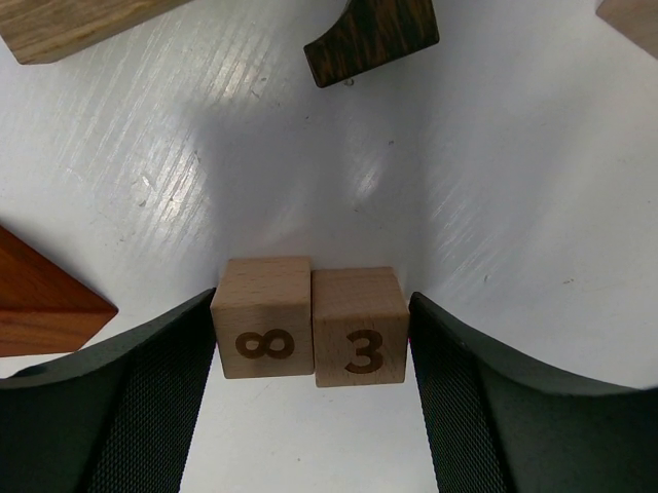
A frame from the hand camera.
[request] Would you say the orange-brown block seen at (41, 306) is closer to the viewer than the dark brown block seen at (370, 39), or farther from the viewer?
[reply] Farther.
[request] To sit in the horizontal centre of the image, should the orange-brown block seen at (41, 306) move right or left?
[reply] Right.
[request] To get to the dark brown block seen at (370, 39) in this view, which way must the orange-brown block seen at (41, 306) slide, left or right?
[reply] Right.
